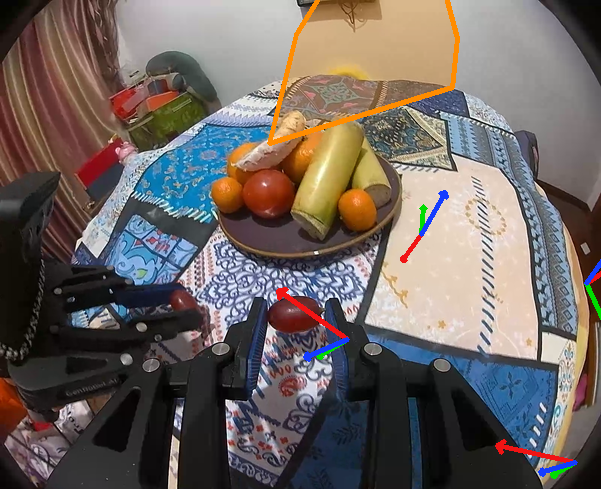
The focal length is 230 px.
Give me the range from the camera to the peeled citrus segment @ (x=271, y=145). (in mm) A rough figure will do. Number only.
194
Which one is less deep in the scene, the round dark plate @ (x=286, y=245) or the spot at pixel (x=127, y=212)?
round dark plate @ (x=286, y=245)
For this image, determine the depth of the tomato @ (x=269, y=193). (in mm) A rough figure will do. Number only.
200
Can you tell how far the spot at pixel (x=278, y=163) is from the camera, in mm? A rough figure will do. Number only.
215
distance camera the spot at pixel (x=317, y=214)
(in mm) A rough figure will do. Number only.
175
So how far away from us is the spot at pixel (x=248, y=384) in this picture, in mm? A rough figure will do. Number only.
67
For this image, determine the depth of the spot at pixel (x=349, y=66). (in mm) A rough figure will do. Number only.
930
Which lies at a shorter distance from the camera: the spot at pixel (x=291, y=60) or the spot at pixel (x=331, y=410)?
spot at pixel (x=331, y=410)
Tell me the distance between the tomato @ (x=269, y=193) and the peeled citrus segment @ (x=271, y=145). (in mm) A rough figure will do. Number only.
44
